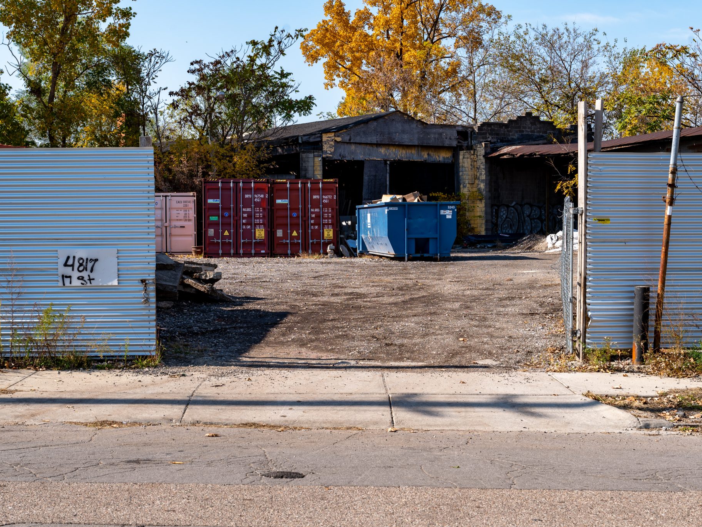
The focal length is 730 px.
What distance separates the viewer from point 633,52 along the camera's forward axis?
4542cm

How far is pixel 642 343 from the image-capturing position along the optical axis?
901 cm

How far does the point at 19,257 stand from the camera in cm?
877

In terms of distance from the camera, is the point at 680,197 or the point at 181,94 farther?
the point at 181,94

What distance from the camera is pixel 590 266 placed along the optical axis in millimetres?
9074

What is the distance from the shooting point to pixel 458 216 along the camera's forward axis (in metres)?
34.6

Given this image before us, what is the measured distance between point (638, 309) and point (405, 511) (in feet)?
18.1

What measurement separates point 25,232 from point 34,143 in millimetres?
36326

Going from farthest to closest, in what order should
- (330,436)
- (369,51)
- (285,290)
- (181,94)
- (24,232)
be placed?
(369,51), (181,94), (285,290), (24,232), (330,436)

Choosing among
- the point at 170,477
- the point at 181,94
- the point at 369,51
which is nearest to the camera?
the point at 170,477

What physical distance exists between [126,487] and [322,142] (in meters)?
27.3

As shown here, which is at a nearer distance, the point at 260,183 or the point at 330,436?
the point at 330,436

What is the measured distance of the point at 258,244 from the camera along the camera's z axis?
89.6ft

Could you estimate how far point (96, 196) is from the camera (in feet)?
28.8

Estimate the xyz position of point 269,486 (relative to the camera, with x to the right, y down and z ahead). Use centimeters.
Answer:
(-54, 148, 487)

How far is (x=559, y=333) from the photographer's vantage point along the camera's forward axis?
1066 cm

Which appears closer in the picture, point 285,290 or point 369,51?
point 285,290

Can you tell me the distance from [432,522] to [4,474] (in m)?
2.95

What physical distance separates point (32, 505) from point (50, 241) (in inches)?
197

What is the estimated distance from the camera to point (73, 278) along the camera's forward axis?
878 centimetres

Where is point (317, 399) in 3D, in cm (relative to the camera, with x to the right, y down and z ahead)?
(-34, 137, 742)

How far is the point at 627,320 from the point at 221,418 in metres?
5.21

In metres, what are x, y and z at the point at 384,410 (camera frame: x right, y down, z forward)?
(0.33, 1.41, 7.10)
